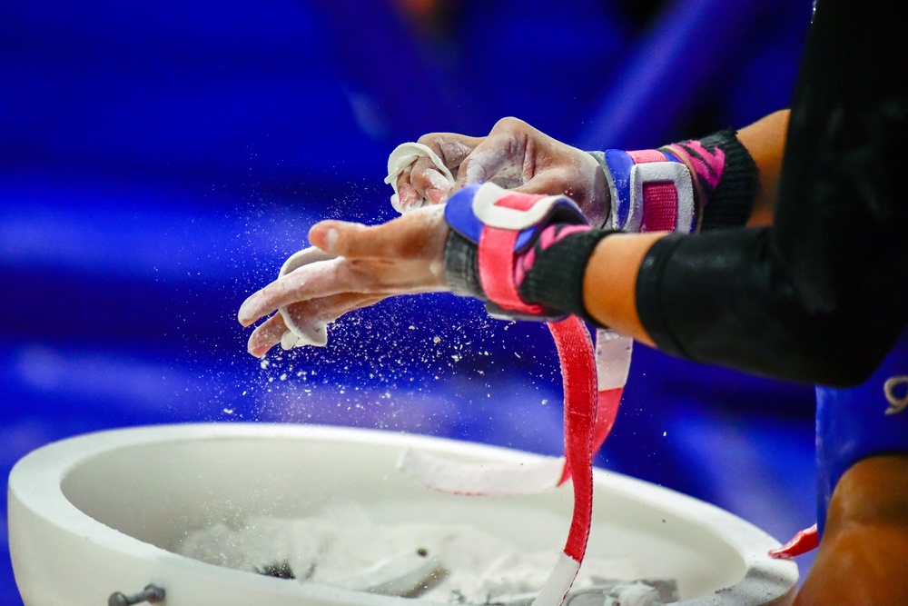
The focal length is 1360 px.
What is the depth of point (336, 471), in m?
1.111
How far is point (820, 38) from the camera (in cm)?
66.4
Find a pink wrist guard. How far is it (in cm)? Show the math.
Position in the image: (681, 184)
Endpoints: (610, 192), (755, 177)
Size in the image = sqrt((755 - 610)^2 + (192 - 177)^2) = 146 px
Real size ≈ 10.2 cm
Distance = focal length * real size / size in the image = 1360 * 10.2 / 146 = 95.0 cm
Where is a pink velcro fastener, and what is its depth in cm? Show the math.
Position in the image: (503, 258)
Endpoints: (501, 306), (506, 192)
Size in the image = sqrt((506 - 501)^2 + (306 - 192)^2) = 114 px
Real size ≈ 6.1 cm
Distance = focal length * real size / size in the image = 1360 * 6.1 / 114 = 72.8 cm
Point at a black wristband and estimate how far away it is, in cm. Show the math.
Position in the image: (730, 183)
Endpoints: (725, 130), (728, 226)
Size in the image = sqrt((728 - 725)^2 + (226 - 130)^2) = 96 px
Real size ≈ 6.8 cm
Distance = focal length * real size / size in the image = 1360 * 6.8 / 96 = 96.3 cm
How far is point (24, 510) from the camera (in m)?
0.880
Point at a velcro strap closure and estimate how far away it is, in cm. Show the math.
Position in the image: (649, 192)
Endpoints: (604, 157), (695, 223)
Size in the image = sqrt((695 - 604)^2 + (223 - 157)^2) = 112 px
Real size ≈ 7.8 cm
Distance = focal length * real size / size in the image = 1360 * 7.8 / 112 = 94.7 cm
